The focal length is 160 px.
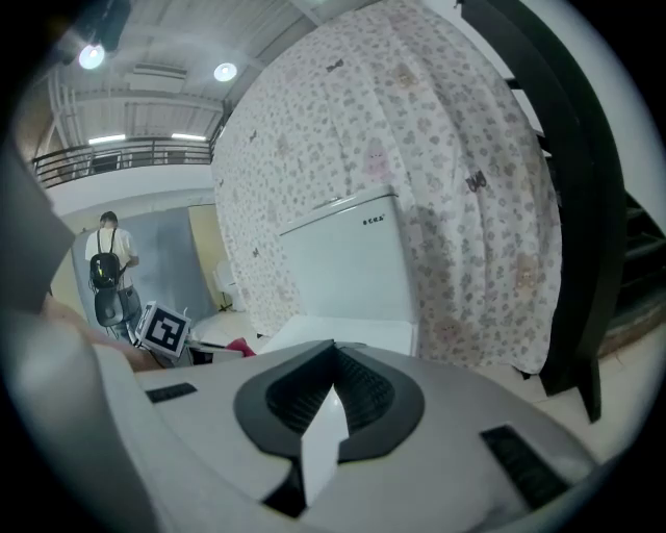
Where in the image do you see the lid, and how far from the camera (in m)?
(349, 334), 0.329 m

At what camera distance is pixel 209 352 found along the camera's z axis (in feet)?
0.68

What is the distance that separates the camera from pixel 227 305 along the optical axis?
2.27 m

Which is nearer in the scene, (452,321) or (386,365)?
(386,365)

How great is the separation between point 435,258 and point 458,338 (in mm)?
343

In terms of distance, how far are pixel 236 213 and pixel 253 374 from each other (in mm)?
1264

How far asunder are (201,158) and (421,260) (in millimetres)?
4707

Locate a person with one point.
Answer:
[106, 265]

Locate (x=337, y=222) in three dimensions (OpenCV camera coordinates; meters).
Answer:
(0.009, -0.095, 0.359)

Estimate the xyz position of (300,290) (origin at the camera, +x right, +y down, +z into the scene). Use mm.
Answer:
(-109, 91, 501)

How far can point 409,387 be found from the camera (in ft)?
0.17

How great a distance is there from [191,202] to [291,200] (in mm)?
3437

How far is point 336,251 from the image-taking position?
384 millimetres

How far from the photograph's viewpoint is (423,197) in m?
0.44

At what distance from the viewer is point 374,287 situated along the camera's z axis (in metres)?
0.36

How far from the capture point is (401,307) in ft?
1.12

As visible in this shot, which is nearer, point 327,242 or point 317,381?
point 317,381

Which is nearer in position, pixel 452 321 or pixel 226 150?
pixel 452 321

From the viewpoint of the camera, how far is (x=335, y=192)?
1.927 feet
